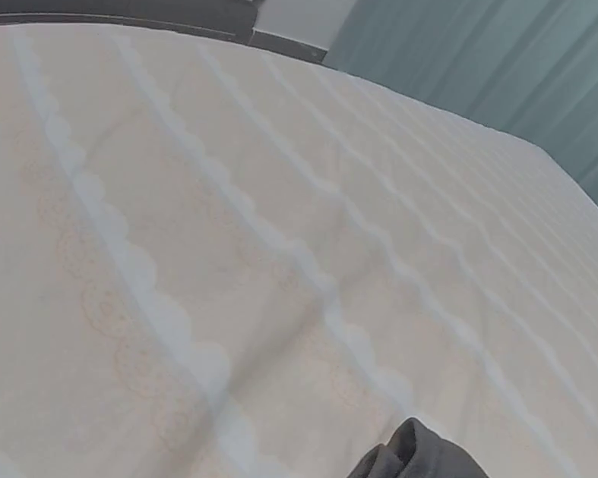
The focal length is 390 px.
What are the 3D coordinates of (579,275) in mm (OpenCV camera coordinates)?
(354, 30, 426)

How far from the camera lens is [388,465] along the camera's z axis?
13.3 cm

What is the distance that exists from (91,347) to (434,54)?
2010 mm

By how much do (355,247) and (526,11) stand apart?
175.3cm

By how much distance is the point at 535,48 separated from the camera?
1.410 meters

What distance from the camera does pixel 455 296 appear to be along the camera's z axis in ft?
0.841

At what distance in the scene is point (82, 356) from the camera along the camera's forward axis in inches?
5.14

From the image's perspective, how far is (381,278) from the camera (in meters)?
0.235

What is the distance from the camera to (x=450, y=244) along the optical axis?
31.0cm

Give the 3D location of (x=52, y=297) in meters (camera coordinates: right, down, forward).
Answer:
(-0.094, 0.017, 0.143)

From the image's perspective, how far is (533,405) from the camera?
204mm

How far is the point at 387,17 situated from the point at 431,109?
163.1 cm

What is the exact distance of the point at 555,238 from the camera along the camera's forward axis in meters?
0.482

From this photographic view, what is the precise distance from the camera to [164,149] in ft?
0.804

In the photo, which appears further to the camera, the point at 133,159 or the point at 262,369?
the point at 133,159

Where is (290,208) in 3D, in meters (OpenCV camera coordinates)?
(-0.005, -0.019, 0.253)

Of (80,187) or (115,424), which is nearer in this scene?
(115,424)

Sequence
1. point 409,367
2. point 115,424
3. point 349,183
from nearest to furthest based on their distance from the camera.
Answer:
point 115,424
point 409,367
point 349,183

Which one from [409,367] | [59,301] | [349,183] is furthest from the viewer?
[349,183]

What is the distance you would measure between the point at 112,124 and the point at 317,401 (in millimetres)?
203

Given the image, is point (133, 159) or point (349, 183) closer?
point (133, 159)

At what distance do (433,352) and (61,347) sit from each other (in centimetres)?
17.7

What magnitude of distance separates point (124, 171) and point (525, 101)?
5.507ft
